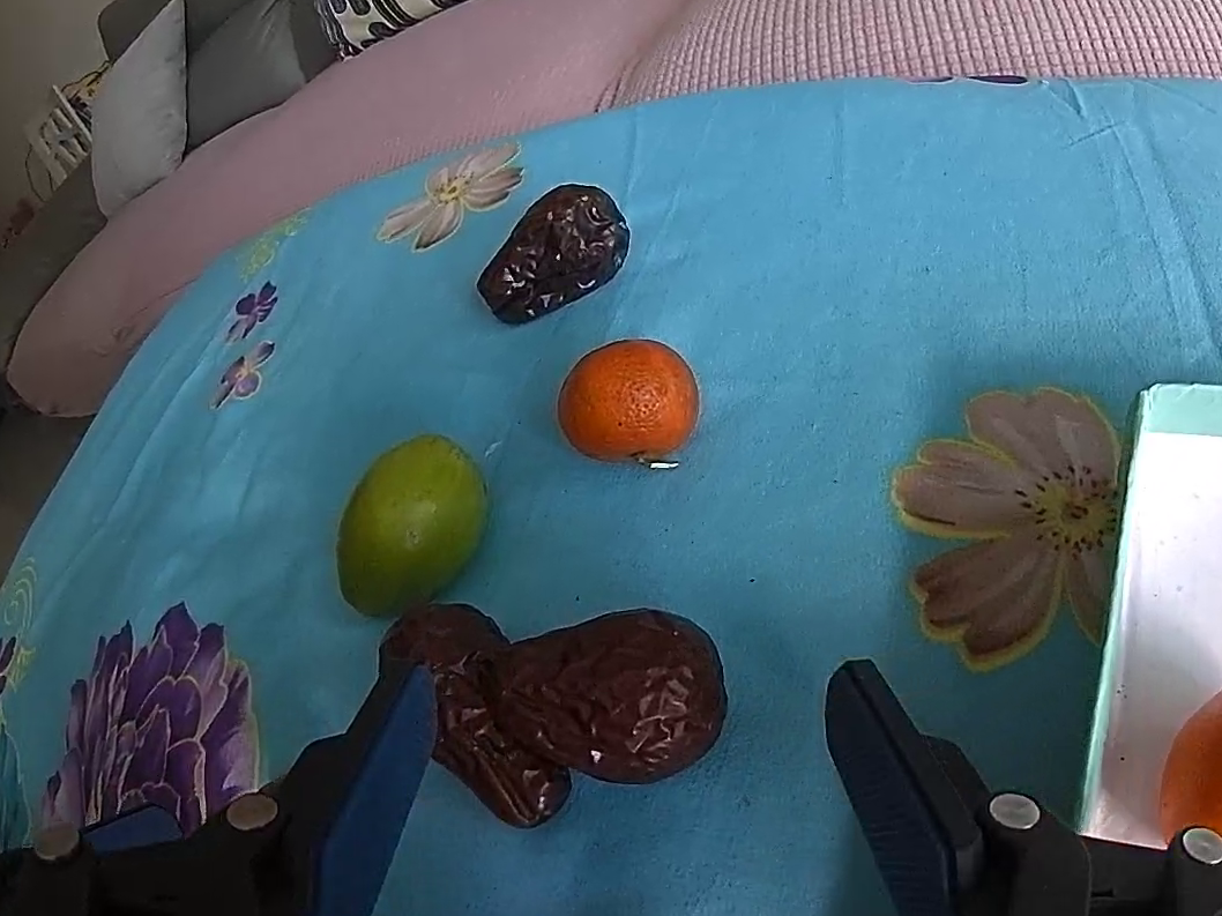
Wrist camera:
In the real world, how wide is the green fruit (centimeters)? 3.6
